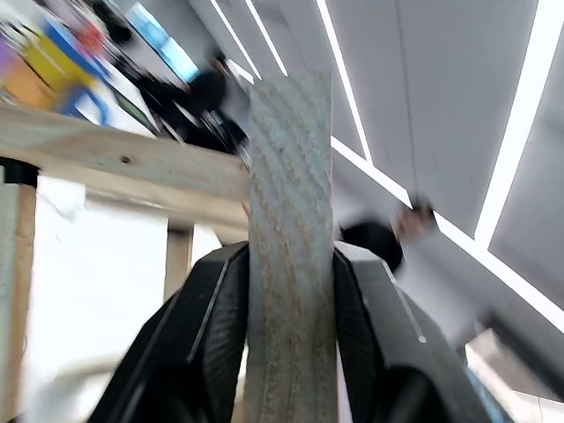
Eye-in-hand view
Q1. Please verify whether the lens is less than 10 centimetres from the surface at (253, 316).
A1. yes

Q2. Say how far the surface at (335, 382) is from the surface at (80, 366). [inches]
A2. 12.7 inches

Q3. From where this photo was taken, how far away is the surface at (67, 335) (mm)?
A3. 290 millimetres

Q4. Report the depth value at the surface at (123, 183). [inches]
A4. 5.4 inches

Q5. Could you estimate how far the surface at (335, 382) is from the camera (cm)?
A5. 7.7 centimetres

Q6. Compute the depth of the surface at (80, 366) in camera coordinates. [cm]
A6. 27.9 centimetres

